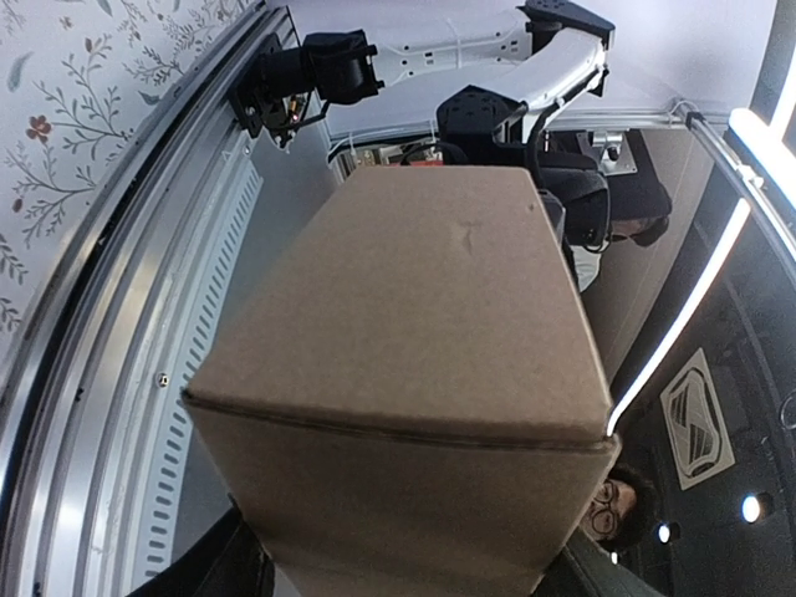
Input: The cardboard near [399, 411] is the goal; which way does the floral cloth near [87, 65] move relative to the camera: farther or closer?
Output: closer
Input: Is the floral cloth near [87, 65] sitting left or right of the cardboard near [399, 411] in the photo?
Output: left
Input: When the cardboard near [399, 411] is moved to the floral cloth near [87, 65], is the motion up or down in the image?
Output: up
